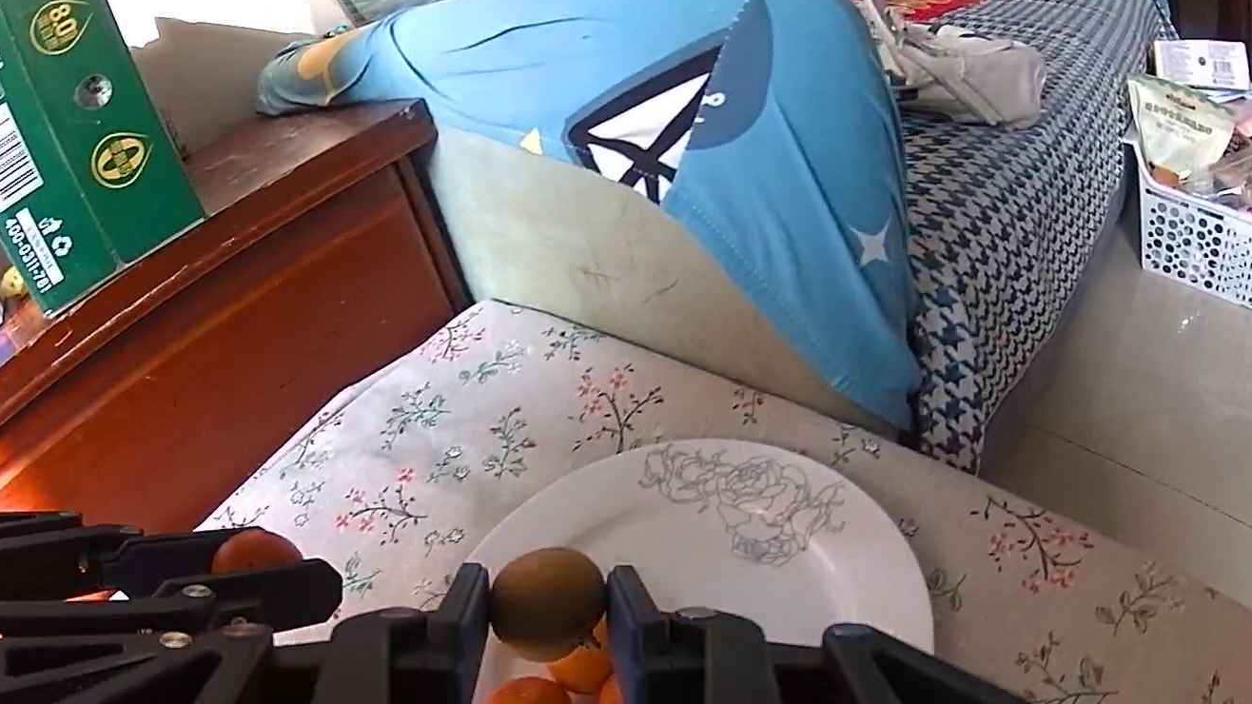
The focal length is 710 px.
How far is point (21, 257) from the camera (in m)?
0.305
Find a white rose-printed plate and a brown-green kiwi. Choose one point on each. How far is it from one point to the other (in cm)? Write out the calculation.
White rose-printed plate: at (746, 529), depth ≈ 29.5 cm
Brown-green kiwi: at (545, 593), depth ≈ 13.6 cm
Gap in the image plane ≈ 8.9 cm
Depth gap = 29.5 − 13.6 = 15.9 cm
Distance = √(gap in the image plane² + depth gap²) = √(8.9² + 15.9²) = 18.2 cm
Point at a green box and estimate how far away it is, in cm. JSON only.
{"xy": [32, 39], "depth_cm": 25.9}
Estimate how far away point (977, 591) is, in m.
0.237
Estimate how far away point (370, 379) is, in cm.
49.0
